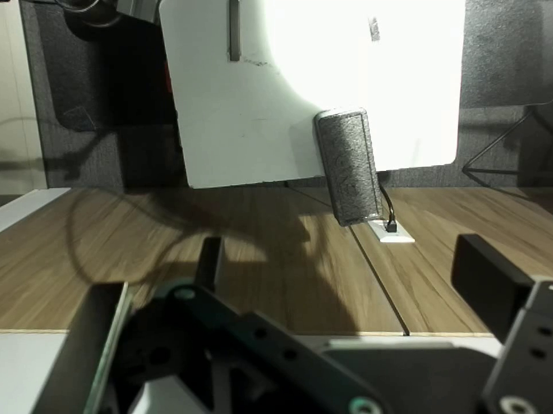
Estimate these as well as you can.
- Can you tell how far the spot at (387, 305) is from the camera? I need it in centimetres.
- The estimated depth of the spot at (387, 305) from the camera is 77.5 centimetres.
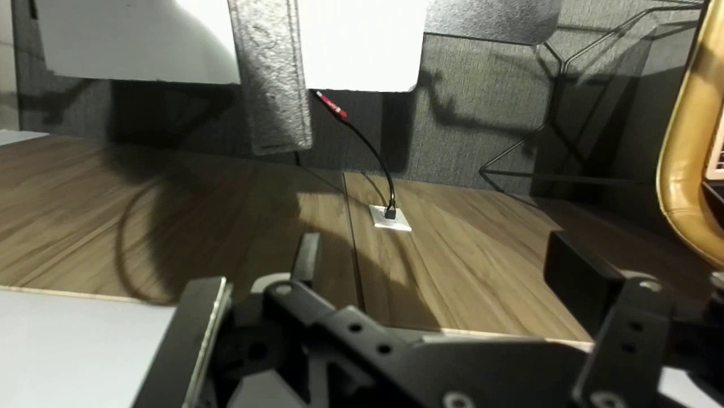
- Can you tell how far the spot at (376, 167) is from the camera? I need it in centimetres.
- The estimated depth of the spot at (376, 167) from the camera is 139.9 centimetres.
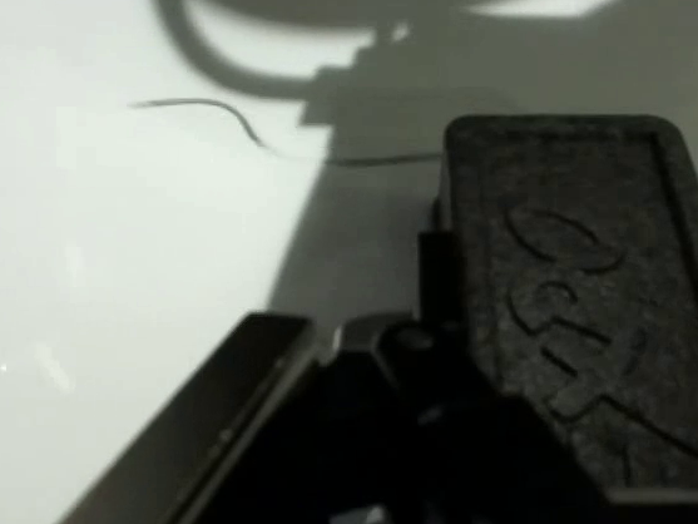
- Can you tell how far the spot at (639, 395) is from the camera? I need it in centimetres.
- The estimated depth of the spot at (639, 395) from the camera is 14.0 centimetres.
